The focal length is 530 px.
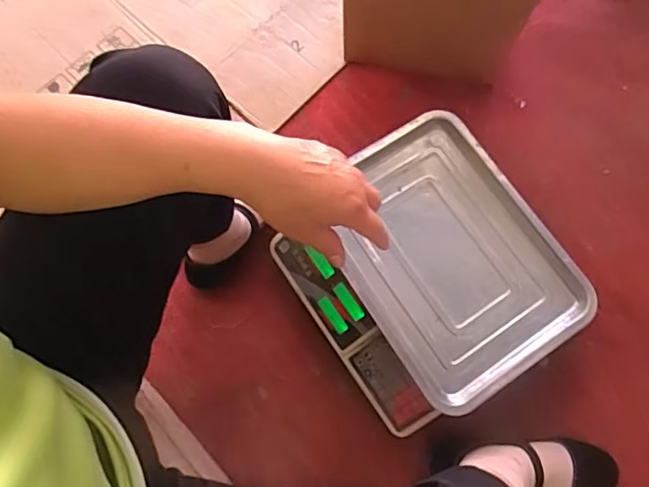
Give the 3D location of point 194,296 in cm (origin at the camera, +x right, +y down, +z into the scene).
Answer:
(-19.2, 7.6, 79.8)

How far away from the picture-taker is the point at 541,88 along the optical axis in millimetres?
871

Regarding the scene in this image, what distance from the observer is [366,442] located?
731 millimetres

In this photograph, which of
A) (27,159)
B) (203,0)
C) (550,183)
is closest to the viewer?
(27,159)

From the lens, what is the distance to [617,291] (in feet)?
2.555

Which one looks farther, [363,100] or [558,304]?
[363,100]

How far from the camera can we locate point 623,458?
70.5cm

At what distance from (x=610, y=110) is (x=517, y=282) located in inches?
16.07

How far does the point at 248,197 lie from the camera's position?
36.6 centimetres

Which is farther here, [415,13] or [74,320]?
[415,13]

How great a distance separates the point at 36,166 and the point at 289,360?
1.674 ft

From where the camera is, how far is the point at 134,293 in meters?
0.520

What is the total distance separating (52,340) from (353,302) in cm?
36.2

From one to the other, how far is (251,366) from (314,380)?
3.74 inches

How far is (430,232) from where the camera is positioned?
0.709 metres

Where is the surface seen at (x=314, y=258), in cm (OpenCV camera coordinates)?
(-1.3, 1.9, 74.3)

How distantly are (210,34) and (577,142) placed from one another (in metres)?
0.664

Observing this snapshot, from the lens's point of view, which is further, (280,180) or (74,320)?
(74,320)

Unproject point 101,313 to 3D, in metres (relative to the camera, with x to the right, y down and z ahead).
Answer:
(-0.210, 0.064, 0.514)

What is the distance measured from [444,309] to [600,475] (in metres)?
0.293

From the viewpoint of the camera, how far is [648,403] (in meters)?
0.734

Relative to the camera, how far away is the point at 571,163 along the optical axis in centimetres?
84.5

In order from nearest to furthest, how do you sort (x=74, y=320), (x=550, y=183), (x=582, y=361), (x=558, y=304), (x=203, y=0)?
(x=74, y=320) < (x=558, y=304) < (x=582, y=361) < (x=550, y=183) < (x=203, y=0)
